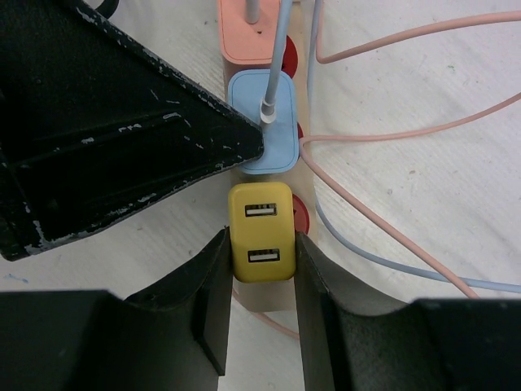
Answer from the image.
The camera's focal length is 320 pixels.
I'm curious how long the yellow plug near [261, 207] is. Measure in metres. A rough figure will do. -> 0.04 m
Estimate the distance between the camera and the yellow plug near [261, 207]. Measure in metres. A rough figure will do. -> 0.12 m
please estimate depth for the power strip near [259, 296]
Measure in metres. A rough figure will do. -> 0.17 m
